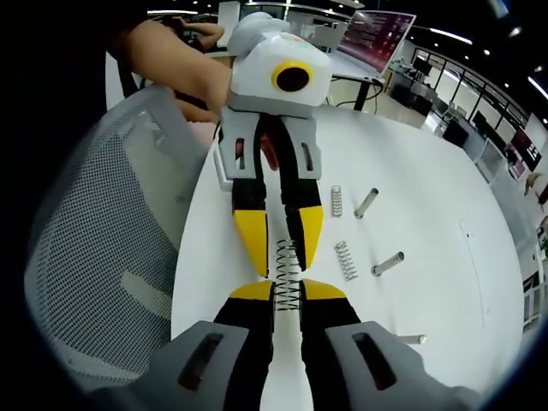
* **lens-to-spot at pixel (368, 119) distance:** 50.1 centimeters.
* **measured depth of the spot at pixel (343, 233):** 24.3 centimeters.
* **distance between the spot at pixel (328, 172) and the spot at pixel (252, 101):** 22.2 centimeters.
